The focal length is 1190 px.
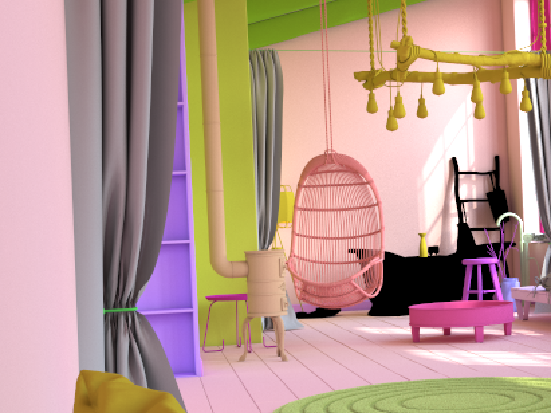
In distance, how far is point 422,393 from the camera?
6.37 m

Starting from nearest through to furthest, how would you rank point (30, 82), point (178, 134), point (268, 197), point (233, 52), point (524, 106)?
1. point (30, 82)
2. point (178, 134)
3. point (524, 106)
4. point (233, 52)
5. point (268, 197)

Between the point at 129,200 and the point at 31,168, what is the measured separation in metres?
1.36

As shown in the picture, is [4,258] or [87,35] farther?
[87,35]

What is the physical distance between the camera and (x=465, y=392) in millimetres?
6335

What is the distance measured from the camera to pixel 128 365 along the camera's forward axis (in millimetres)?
3593

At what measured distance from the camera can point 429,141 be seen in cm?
1397

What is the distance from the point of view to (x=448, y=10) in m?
14.0

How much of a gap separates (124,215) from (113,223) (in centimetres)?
5

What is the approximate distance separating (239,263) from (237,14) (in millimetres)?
2573

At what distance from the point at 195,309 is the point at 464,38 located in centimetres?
702

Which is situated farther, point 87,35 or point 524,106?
point 524,106

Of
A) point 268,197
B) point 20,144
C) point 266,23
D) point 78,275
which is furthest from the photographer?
point 266,23

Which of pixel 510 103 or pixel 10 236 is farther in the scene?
pixel 510 103

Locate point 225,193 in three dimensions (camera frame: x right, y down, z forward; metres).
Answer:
(-0.42, -0.11, 10.44)

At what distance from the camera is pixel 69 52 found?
141 inches

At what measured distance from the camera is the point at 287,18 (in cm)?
1365

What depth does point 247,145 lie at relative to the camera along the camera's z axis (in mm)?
10468

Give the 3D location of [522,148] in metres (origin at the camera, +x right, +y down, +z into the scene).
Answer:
(2.86, -0.68, 13.61)

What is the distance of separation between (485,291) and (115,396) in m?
10.9

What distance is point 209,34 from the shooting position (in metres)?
9.01

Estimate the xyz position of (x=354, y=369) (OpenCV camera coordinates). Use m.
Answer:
(0.54, 1.11, 8.09)

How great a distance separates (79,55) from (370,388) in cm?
358
